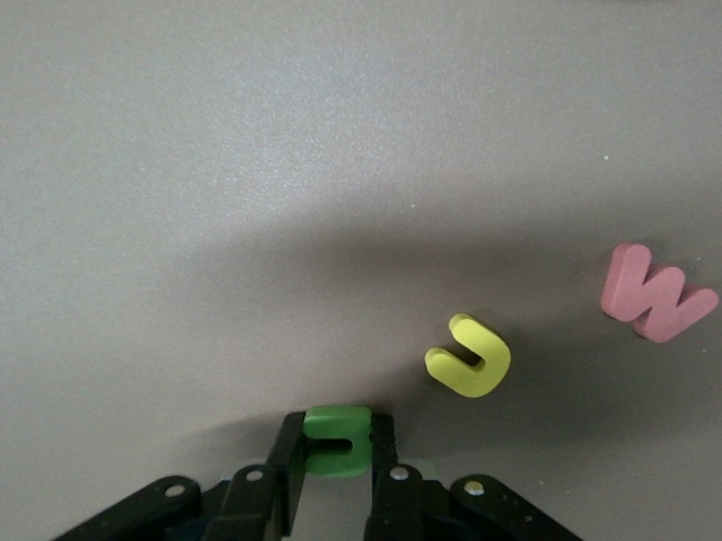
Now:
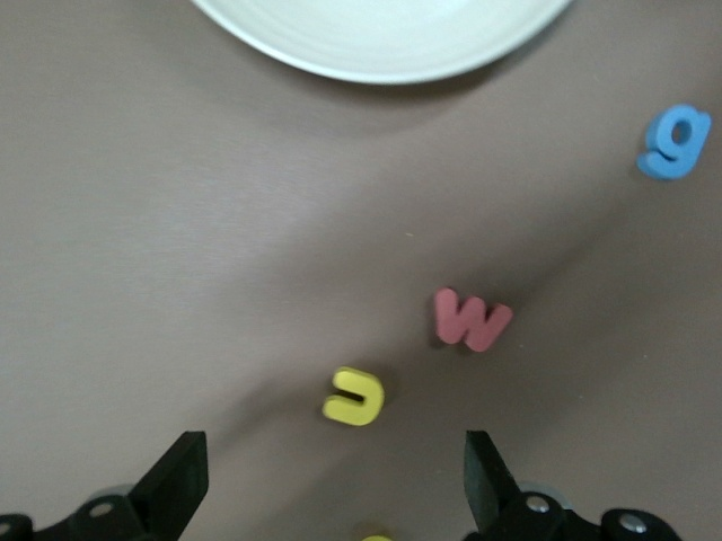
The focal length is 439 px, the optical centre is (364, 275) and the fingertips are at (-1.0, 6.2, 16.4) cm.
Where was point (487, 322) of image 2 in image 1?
[679, 306]
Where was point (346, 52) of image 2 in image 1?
out of view
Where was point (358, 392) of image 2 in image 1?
[476, 352]
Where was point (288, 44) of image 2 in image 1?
out of view
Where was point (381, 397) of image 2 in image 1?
[506, 366]
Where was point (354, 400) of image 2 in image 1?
[465, 362]
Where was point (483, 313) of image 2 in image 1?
[678, 292]
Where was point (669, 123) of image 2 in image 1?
out of view
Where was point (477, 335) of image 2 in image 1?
[661, 319]
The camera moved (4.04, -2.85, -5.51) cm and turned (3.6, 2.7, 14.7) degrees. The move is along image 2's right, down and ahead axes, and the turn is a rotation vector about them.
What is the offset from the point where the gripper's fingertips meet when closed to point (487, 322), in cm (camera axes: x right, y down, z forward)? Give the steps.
Match in image 1: (679, 306)
Lens distortion: small
With the camera's turn undone = (679, 306) rotated by (-3.6, -2.7, -14.7) degrees = (650, 256)
Shift in x = 650 - 487 = 163 px
Pixels from centre = 650 - 364 = 286 px
Depth = (focal length * move right - pixels from centre * move ahead) / shift = (439 * 4.04 - 286 * (-5.51)) / 163 = (1773.56 - (-1575.86)) / 163 = 3349.42 / 163 = 20.5 cm
Right of the camera = (x - centre x) * depth / focal length = (487 - 364) * 20.5 / 439 = 5.7 cm
Down from the camera = (y - centre y) * depth / focal length = (322 - 275) * 20.5 / 439 = 2.2 cm
Offset = (right, down, depth) - fingertips = (5.7, 2.2, 20.5) - (-1.0, 6.2, 16.4) = (6.7, -4.0, 4.1) cm
If I closed now, would that point be between the fingertips? no
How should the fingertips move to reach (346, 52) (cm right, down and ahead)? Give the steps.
Match in image 1: out of view, so can't triangulate
Depth by eye ~ 17.7 cm
Right of the camera = (x - centre x) * depth / focal length = (346 - 364) * 17.7 / 439 = -0.7 cm
Down from the camera = (y - centre y) * depth / focal length = (52 - 275) * 17.7 / 439 = -9.0 cm
Offset = (right, down, depth) - fingertips = (-0.7, -9.0, 17.7) - (-1.0, 6.2, 16.4) = (0.3, -15.2, 1.3) cm
If I closed now, would that point be between the fingertips? no
